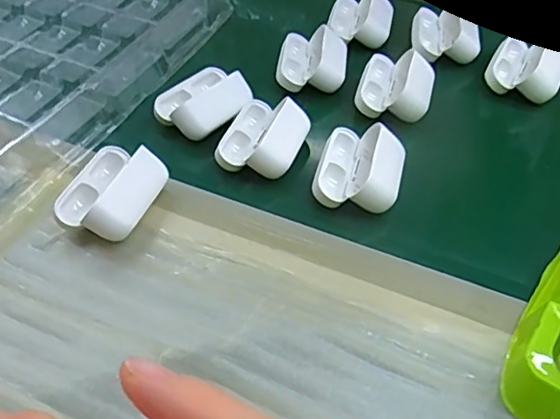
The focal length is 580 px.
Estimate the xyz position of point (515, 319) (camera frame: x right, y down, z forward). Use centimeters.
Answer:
(12.5, 5.8, 30.6)

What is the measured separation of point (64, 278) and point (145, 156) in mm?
88

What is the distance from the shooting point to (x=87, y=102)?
43.5cm

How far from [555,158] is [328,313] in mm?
209

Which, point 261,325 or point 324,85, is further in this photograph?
point 324,85

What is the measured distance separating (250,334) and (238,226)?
3.45 inches

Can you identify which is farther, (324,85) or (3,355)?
(324,85)

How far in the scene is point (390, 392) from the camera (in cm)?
27.8

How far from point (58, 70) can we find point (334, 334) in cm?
29.8

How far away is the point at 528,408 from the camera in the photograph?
0.264 metres

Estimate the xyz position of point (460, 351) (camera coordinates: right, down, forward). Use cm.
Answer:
(9.2, 7.2, 29.2)

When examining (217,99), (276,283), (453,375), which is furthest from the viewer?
(217,99)

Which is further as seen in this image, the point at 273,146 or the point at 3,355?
the point at 273,146

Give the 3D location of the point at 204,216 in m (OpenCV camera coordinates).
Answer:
(-0.048, 0.005, 0.370)

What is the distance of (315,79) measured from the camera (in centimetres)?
44.0

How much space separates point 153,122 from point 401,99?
0.603 ft

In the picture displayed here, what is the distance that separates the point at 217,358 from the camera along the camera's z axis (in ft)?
0.947

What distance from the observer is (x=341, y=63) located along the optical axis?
45.6 centimetres

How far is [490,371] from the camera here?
0.935 feet

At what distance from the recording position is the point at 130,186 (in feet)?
1.150

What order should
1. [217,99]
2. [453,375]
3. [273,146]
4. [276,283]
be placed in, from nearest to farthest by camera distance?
[453,375] → [276,283] → [273,146] → [217,99]

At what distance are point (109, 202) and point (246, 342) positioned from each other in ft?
0.387

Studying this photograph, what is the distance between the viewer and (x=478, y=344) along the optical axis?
11.62 inches
